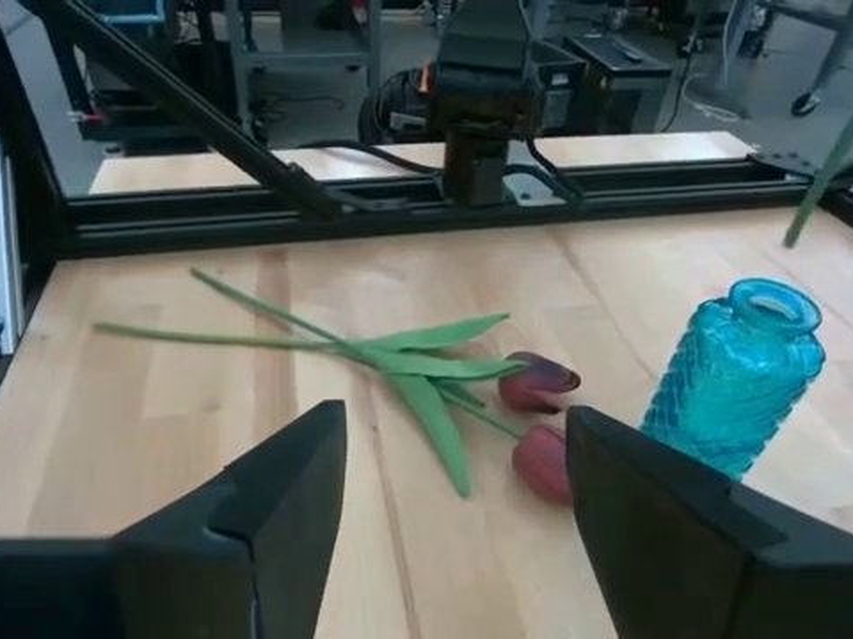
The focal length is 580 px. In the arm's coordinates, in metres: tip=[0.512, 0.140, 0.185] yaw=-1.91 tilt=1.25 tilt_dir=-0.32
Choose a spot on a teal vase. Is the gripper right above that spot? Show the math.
Teal vase: pixel (740, 377)
Where the gripper would land: below the image
Gap right in the image ≈ 0.127 m
Gap up in the image ≈ 0.100 m
Image right, in the arm's axes = (cos(yaw), sin(yaw)) = (cos(-1.91), sin(-1.91)) = (-0.333, -0.943)
Image up, in the arm's axes = (-sin(yaw), cos(yaw)) = (0.943, -0.333)
Move = gap right * image right + gap up * image up = 0.127 * (-0.333, -0.943) + 0.100 * (0.943, -0.333) = (0.052, -0.153) m
New position = tip + move = (0.512, 0.140) + (0.052, -0.153) = (0.564, -0.013) m
Distance to move = sqrt(0.052^2 + (-0.153)^2) = 0.162 m
Lined up (within 0.02 m)? 0.162 >= 0.02, so no
